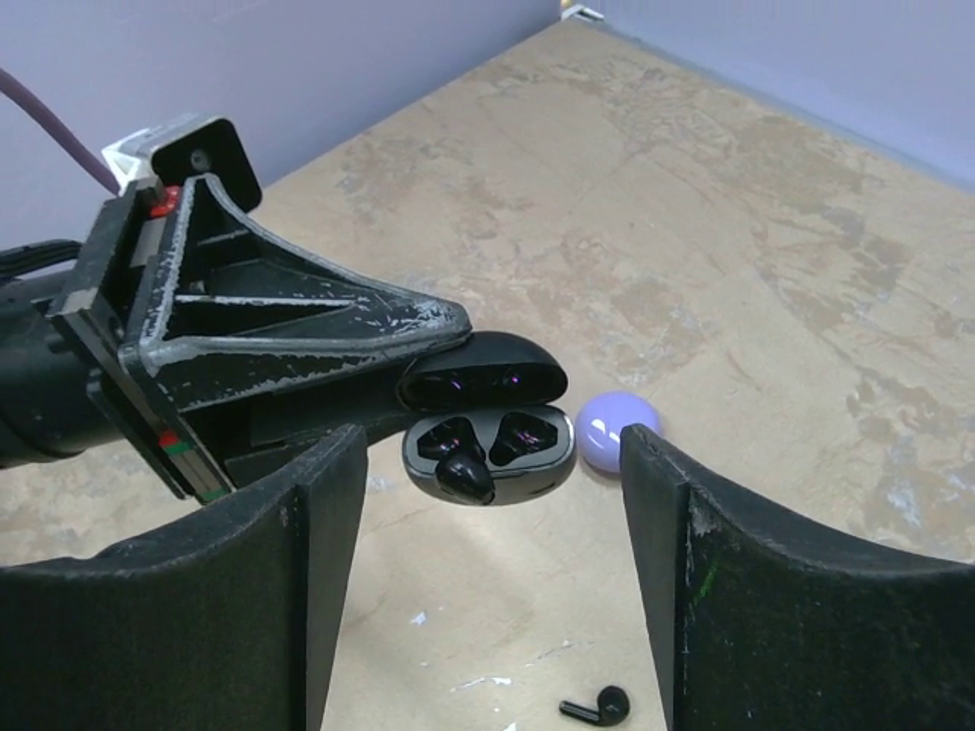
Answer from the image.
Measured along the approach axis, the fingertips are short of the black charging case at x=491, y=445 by 6 mm.
